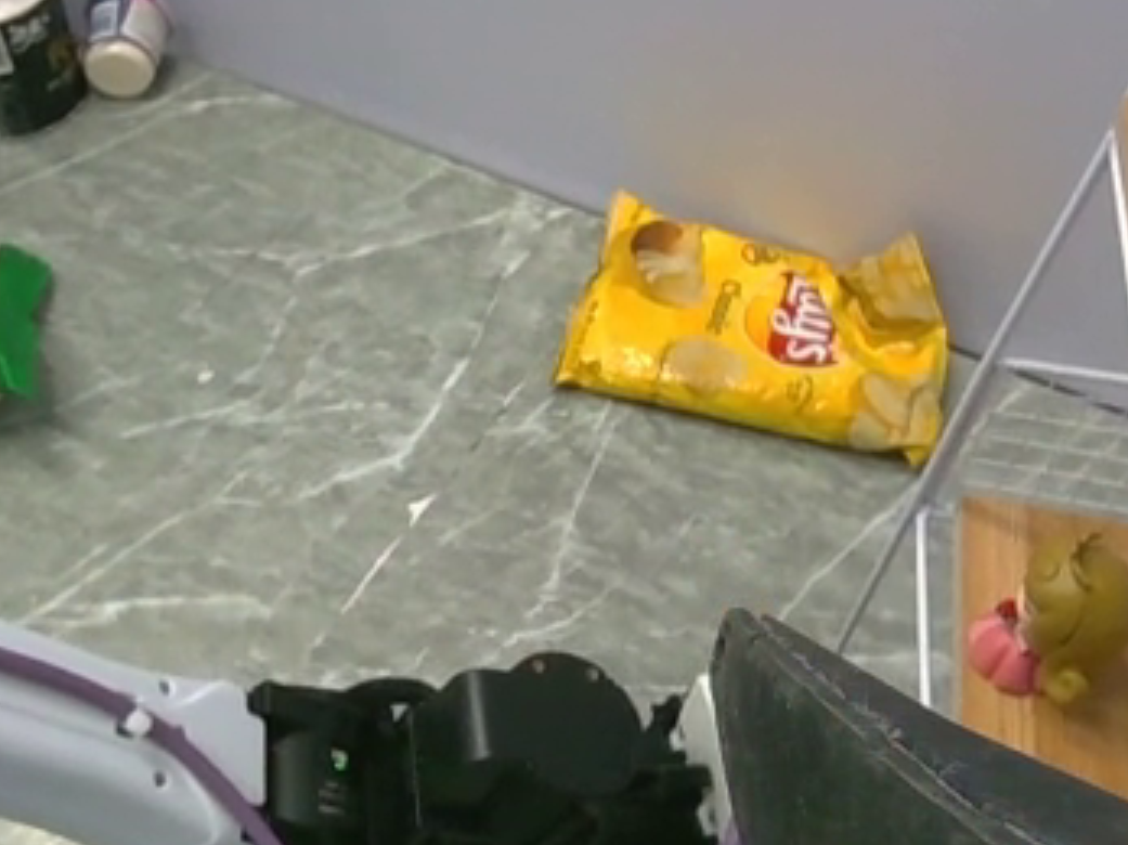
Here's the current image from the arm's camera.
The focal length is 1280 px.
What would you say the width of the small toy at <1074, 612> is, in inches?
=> About 1.2 inches.
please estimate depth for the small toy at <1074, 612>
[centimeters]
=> About 37.1 centimeters.
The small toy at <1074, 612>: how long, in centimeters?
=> About 5.6 centimeters.
